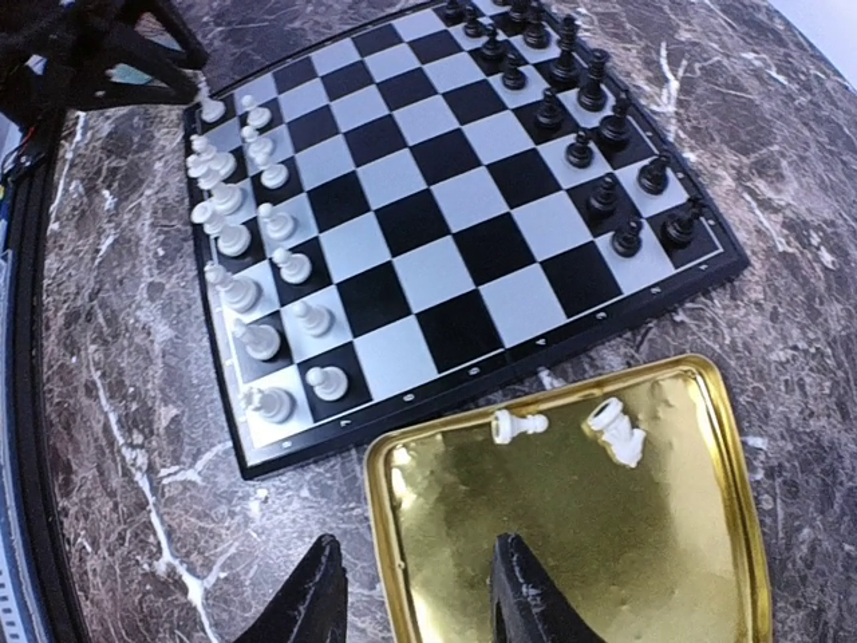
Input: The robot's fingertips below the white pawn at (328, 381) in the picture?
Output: yes
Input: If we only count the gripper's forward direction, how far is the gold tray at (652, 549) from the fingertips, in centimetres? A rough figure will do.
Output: 5cm
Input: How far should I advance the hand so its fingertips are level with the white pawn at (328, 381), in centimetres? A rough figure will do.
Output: 11cm
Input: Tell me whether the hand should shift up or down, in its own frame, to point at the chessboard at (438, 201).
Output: up
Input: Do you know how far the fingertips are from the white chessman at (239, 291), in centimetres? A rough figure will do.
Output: 18cm
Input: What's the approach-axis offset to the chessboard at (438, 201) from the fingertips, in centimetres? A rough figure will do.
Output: 18cm
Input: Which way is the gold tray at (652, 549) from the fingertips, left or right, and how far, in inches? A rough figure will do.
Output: 4in to the right
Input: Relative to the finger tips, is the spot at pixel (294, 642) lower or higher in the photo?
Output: lower
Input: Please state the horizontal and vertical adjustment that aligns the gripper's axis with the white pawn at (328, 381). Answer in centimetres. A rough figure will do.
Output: 4cm to the left / 2cm down
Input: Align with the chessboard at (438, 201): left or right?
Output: right
